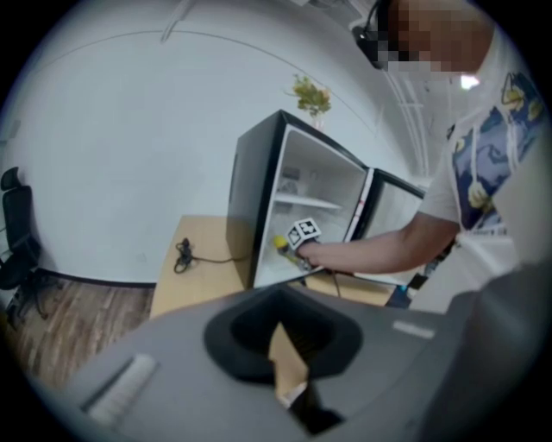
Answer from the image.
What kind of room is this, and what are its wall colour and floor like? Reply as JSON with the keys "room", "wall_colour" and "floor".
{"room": "office-like indoor room", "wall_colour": "white", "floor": "brown wood-look planks"}
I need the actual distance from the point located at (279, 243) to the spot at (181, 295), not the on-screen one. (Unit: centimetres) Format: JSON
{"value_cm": 40}
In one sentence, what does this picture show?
A person in a patterned apron reaches into an open mini fridge standing on a wooden table in a white-walled room.
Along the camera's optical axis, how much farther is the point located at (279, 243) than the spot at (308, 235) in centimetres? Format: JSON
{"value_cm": 15}
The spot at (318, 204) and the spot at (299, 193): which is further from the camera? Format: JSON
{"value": "spot at (299, 193)"}
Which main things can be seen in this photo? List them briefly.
Person, mini fridge, table, plant, cable, office chair
